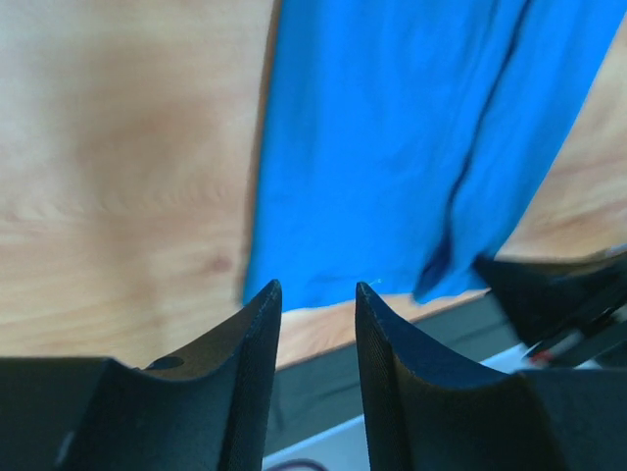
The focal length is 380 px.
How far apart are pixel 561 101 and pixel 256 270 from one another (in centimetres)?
24.2

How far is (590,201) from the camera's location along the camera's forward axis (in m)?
0.364

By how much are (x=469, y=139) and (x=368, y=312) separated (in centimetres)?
18.6

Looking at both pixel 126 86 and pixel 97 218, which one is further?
pixel 97 218

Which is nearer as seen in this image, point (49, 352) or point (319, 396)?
point (49, 352)

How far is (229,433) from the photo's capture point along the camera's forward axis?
0.065 metres

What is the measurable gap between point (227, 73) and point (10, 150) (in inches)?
3.63

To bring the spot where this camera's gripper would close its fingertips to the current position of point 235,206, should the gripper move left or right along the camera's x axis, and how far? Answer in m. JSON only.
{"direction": "left", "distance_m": 0.044}

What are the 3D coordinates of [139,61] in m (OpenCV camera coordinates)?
(-0.072, -0.071, 0.152)

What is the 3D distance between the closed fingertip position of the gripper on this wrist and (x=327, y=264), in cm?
11.1

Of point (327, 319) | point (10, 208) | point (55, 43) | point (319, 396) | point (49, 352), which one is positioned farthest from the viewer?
point (319, 396)

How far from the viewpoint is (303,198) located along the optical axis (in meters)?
0.219

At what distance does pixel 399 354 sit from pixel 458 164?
20.7 centimetres

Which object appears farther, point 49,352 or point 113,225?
point 49,352

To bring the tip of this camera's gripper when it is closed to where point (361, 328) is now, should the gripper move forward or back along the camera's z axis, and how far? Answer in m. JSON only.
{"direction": "back", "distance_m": 0.030}

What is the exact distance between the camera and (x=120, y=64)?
149mm

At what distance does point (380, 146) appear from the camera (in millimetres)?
221

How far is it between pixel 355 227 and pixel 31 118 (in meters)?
0.176

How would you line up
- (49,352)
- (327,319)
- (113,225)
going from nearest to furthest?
(113,225)
(49,352)
(327,319)

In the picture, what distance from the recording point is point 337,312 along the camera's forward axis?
11.51 inches

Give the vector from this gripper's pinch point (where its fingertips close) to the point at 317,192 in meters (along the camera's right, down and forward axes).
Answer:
(0.000, -0.047, 0.074)

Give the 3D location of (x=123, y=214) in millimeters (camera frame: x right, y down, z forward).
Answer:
(-95, -12, 183)

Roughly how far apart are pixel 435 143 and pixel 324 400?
24.3cm

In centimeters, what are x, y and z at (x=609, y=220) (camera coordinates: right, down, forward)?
(31.0, -1.9, 40.4)

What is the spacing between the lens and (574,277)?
0.815 feet

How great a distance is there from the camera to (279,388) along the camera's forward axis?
1.016ft

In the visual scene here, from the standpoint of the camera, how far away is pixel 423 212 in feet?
0.884
